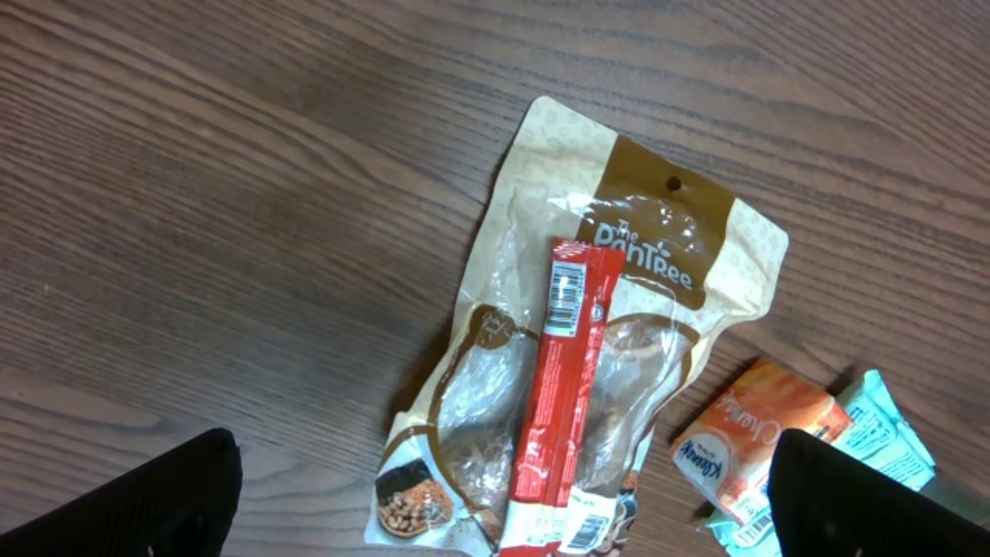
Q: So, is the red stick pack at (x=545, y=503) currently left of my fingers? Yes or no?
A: No
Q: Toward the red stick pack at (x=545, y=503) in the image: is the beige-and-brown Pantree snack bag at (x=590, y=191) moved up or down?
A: Down
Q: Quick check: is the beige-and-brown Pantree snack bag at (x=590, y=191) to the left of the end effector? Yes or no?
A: No
